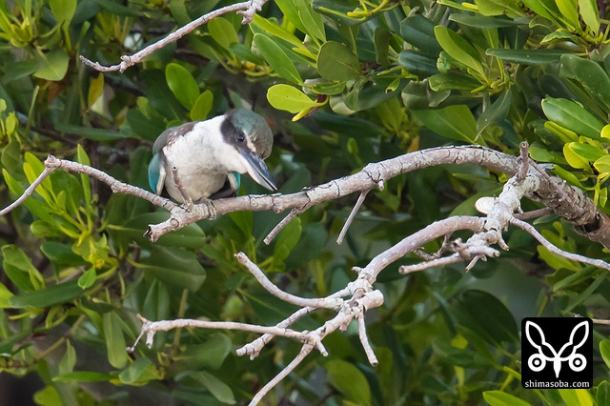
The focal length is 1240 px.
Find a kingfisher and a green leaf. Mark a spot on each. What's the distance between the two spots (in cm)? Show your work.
Kingfisher: at (212, 157), depth ≈ 134.0 cm
Green leaf: at (166, 240), depth ≈ 137.8 cm
Offset across the image ≈ 10.5 cm
Depth offset = 137.8 - 134.0 = 3.8 cm
Distance = sqrt(offset across the image^2 + depth offset^2) = sqrt(10.5^2 + 3.8^2) = 11.2 cm
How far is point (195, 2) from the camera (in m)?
1.421
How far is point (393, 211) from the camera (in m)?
1.548
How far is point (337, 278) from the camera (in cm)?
176.1
